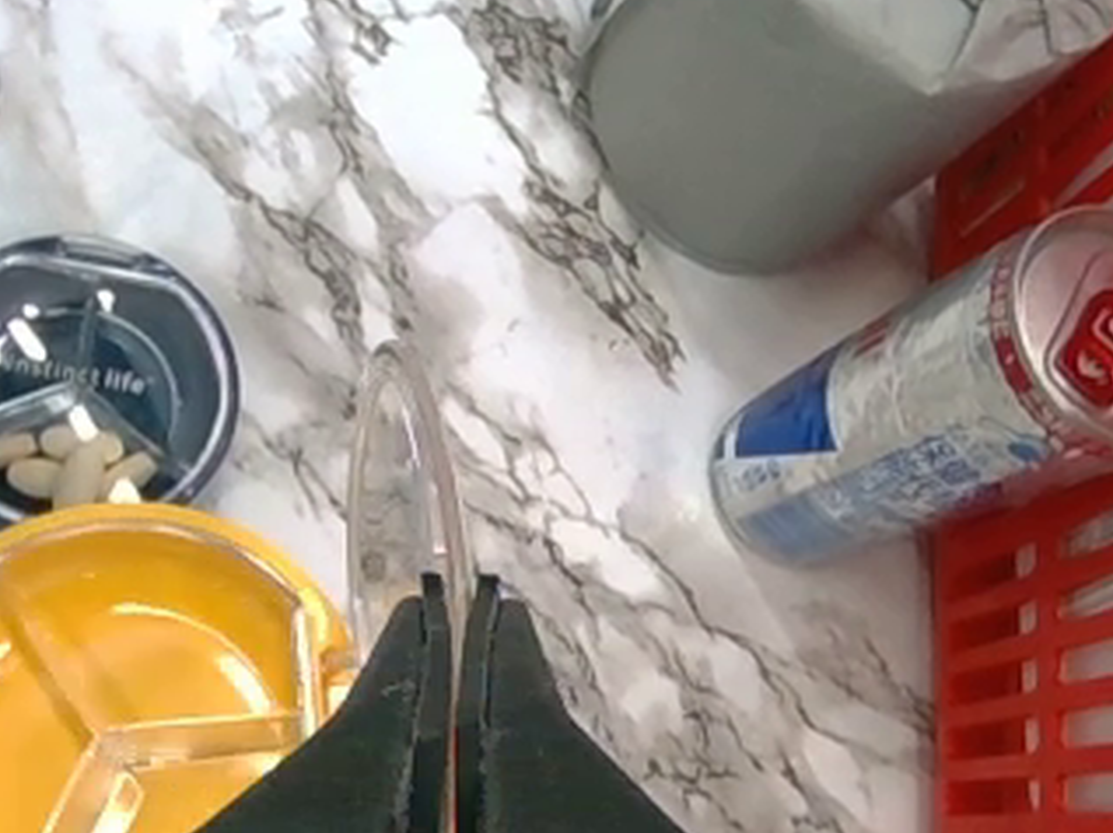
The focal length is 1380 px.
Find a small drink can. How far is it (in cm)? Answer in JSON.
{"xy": [1062, 358], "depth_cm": 26.8}
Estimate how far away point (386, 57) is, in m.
0.388
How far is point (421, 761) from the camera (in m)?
0.100
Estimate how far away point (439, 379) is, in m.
0.369
